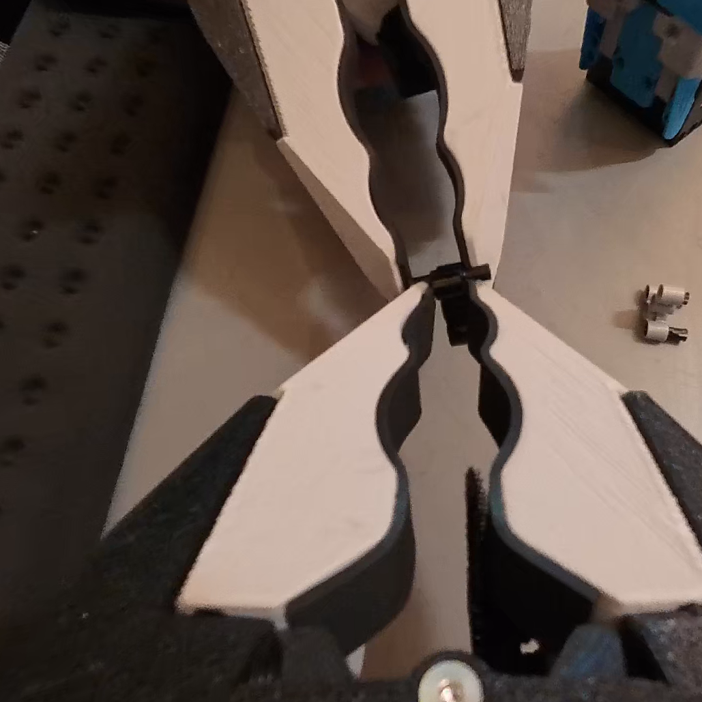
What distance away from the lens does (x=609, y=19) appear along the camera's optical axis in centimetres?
20.5

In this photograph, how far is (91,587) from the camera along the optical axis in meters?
0.073

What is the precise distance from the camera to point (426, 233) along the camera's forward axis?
23.5 cm

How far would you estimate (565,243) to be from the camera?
8.72 inches

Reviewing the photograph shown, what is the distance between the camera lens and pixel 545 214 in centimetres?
22.8

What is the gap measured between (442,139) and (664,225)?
0.422 ft

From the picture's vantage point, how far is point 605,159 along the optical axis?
231 mm

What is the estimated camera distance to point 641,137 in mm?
232

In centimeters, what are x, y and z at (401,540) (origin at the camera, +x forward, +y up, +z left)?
(7.2, -2.4, -0.7)

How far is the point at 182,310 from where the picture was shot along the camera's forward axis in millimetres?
243

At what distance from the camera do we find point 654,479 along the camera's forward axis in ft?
0.235

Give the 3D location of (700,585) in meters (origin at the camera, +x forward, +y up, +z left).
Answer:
(0.058, -0.028, -0.041)

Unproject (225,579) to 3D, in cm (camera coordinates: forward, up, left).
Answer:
(7.1, -2.7, 1.4)
